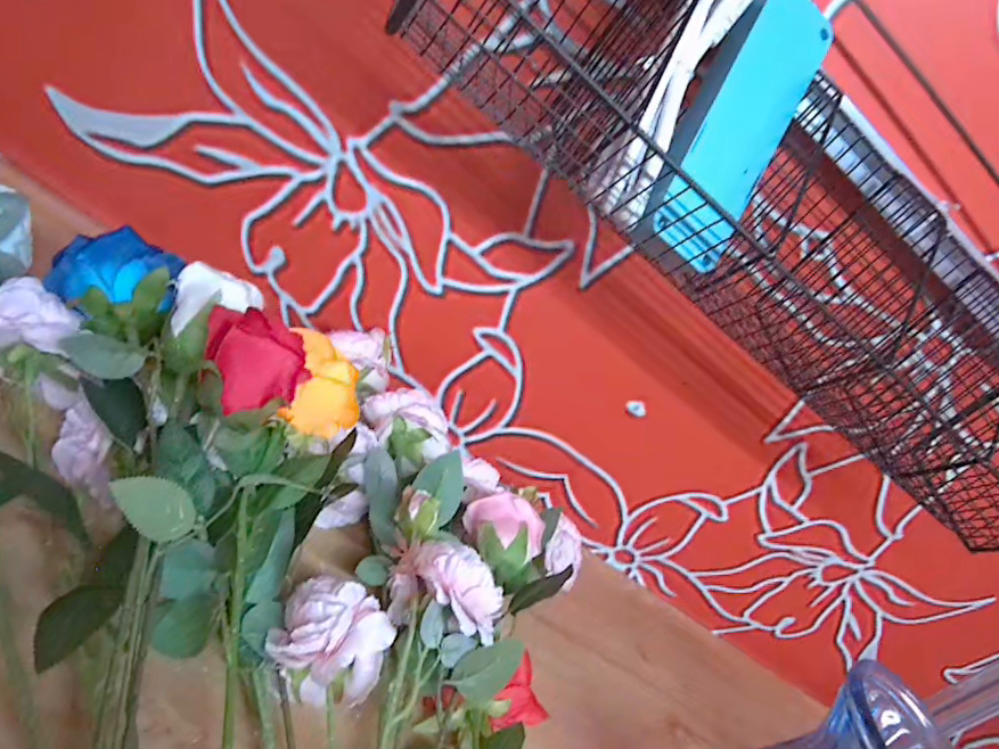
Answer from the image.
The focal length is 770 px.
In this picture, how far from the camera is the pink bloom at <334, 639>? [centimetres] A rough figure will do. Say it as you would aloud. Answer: forty-one centimetres
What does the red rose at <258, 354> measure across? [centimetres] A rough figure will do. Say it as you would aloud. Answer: five centimetres
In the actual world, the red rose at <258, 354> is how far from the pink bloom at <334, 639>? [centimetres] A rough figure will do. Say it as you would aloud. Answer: fifteen centimetres
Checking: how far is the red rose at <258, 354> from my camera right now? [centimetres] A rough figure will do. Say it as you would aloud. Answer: thirty-nine centimetres
